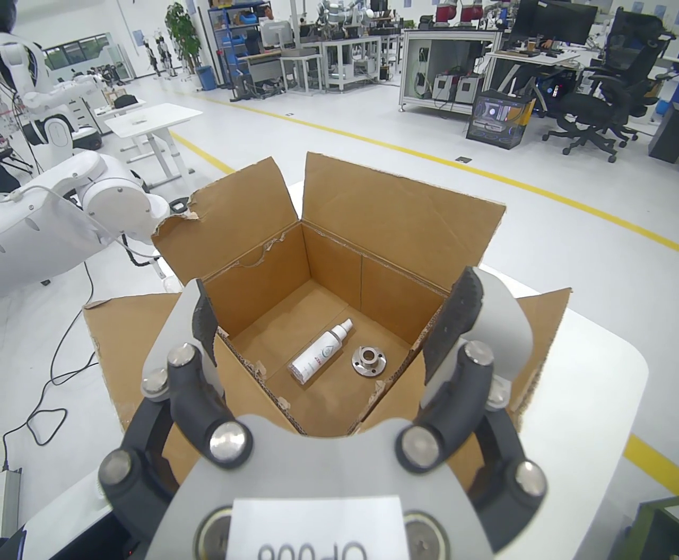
To fit around the round metal flange at x=368, y=360, the fingers should spread 6 cm.
Between the cardboard box at x=378, y=247 and the round metal flange at x=368, y=360, the distance is 19 cm.
The estimated depth of the cardboard box at x=378, y=247 from the camera is 39 cm.
From the viewpoint of this photo, the round metal flange at x=368, y=360 is 43 cm away.
